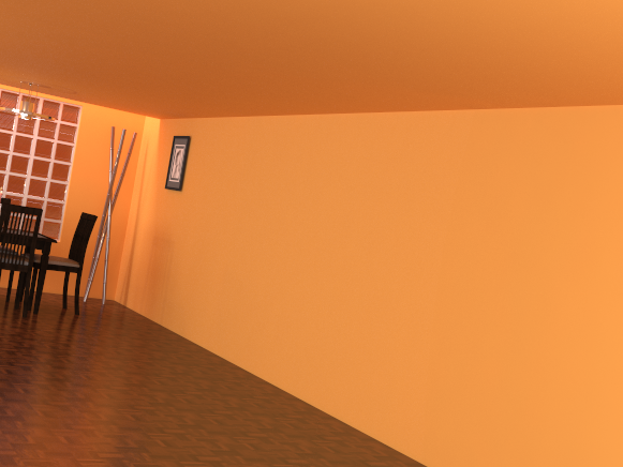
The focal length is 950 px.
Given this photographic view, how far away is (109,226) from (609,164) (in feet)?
18.5

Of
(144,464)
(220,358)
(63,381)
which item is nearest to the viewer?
(144,464)

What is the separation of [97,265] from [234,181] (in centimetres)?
220

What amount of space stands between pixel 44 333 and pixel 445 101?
3.34 meters

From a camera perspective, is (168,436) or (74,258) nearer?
(168,436)

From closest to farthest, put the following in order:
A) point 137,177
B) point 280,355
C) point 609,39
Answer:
point 609,39 → point 280,355 → point 137,177

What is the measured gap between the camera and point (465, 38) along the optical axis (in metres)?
3.06

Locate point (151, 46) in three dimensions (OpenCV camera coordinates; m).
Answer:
(-0.74, -0.86, 4.42)

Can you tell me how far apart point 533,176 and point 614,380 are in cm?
100

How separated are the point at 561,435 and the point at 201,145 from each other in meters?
4.54

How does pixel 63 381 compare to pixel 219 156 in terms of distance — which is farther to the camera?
pixel 219 156

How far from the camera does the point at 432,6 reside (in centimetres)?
273

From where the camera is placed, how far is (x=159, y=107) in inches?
293

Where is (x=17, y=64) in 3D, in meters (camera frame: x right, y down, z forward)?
(-1.89, -1.09, 6.20)

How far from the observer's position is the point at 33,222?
8546 millimetres

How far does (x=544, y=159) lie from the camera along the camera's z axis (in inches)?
161

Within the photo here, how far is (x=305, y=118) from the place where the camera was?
240 inches

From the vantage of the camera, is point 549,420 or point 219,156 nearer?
point 549,420

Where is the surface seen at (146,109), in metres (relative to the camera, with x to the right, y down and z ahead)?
(-1.35, -1.01, 7.83)

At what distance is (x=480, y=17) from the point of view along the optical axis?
9.04 ft

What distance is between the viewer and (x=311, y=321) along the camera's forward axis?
18.5ft

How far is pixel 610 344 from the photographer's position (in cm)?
360

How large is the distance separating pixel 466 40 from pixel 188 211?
15.8 feet
